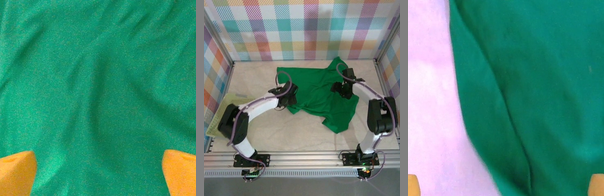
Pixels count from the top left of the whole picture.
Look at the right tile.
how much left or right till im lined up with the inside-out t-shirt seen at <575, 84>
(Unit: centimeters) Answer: 5.9 cm right
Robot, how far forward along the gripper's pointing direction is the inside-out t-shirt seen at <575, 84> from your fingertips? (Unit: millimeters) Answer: approximately 94 mm
